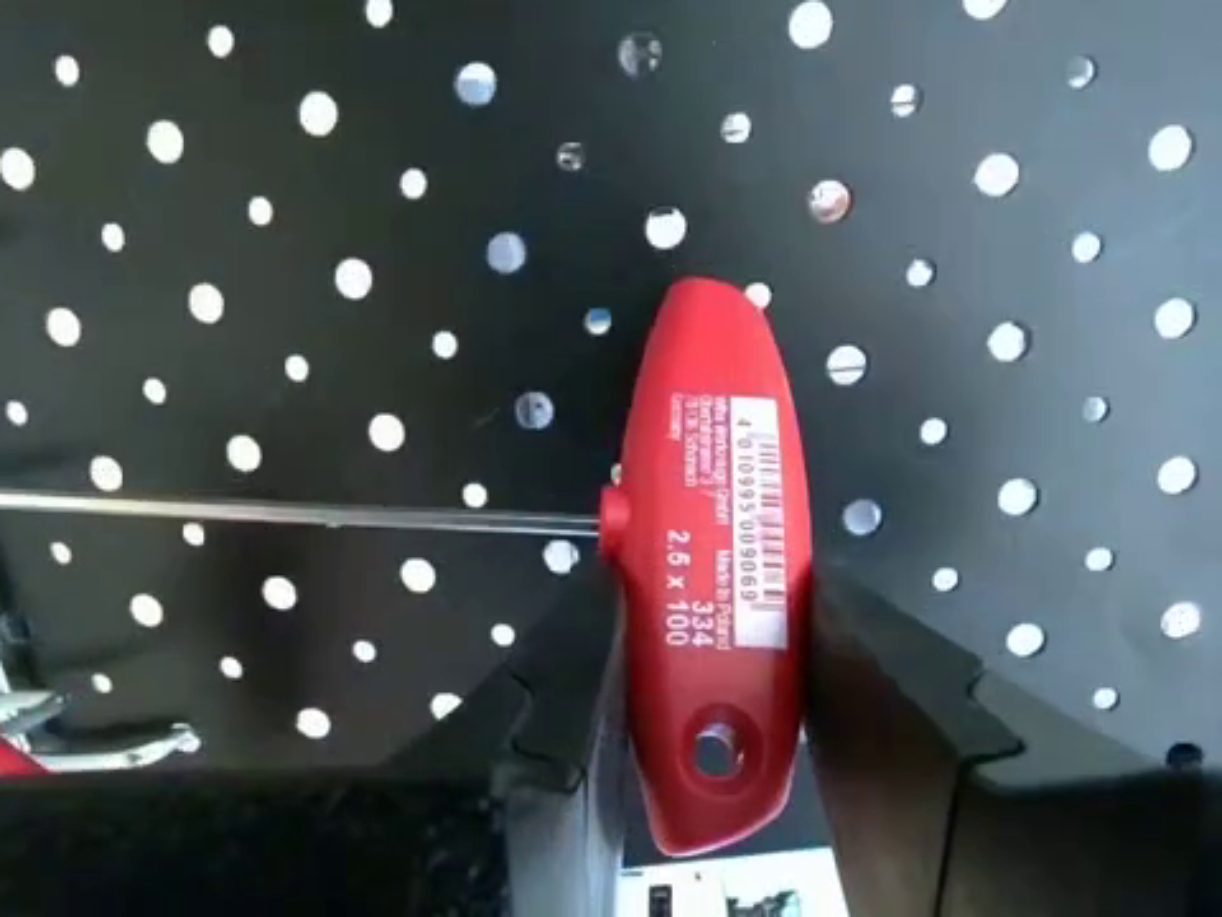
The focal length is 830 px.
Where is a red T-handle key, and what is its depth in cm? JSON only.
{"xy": [709, 520], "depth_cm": 9.6}
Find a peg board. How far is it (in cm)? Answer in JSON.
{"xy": [1070, 217], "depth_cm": 12.2}
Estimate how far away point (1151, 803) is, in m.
0.041
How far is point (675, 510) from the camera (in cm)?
9.7
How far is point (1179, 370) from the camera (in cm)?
12.7
